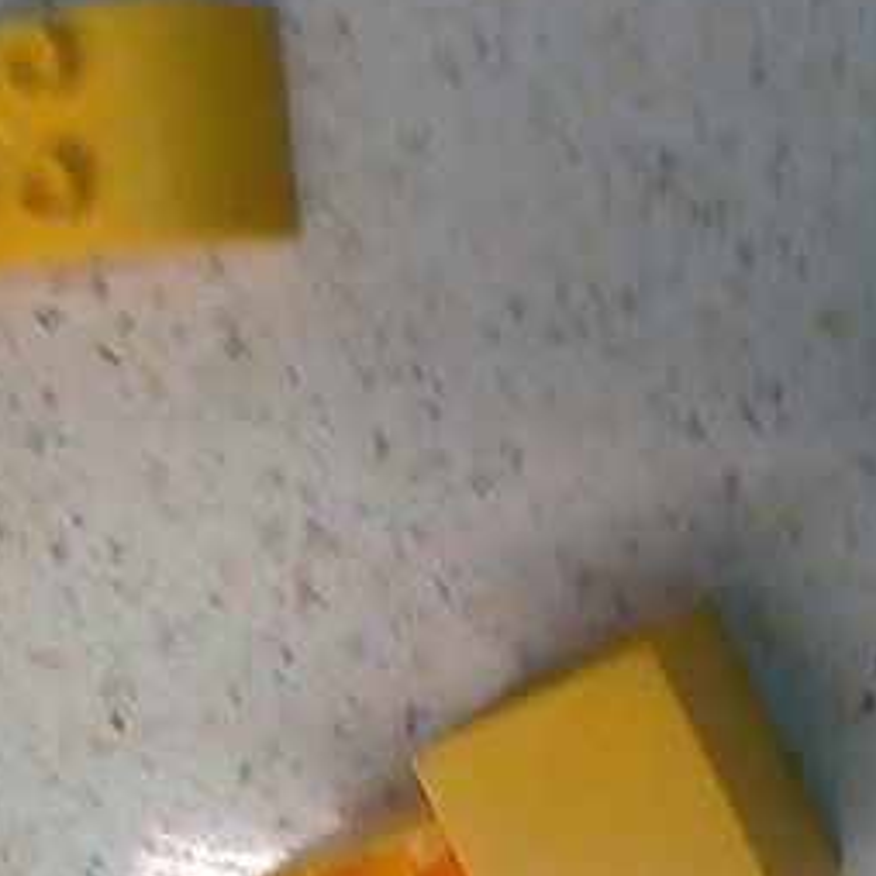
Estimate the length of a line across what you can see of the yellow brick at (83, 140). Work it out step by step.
True span ≈ 3.2 cm
Endpoints: (66, 9), (98, 252)
Apparent span = √((98 - 66)² + (252 - 9)²) = 245 px
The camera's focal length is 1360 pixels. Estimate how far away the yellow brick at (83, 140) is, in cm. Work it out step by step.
Distance = focal length × true span / apparent span = 1360 × 3.2 / 245 = 17.8 cm
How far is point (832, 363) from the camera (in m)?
0.165
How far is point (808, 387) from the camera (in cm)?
16.7
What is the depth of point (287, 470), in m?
0.189
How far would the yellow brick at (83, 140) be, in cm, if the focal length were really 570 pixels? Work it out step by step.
Distance = focal length × true span / apparent span = 570 × 3.2 / 245 = 7.4 cm
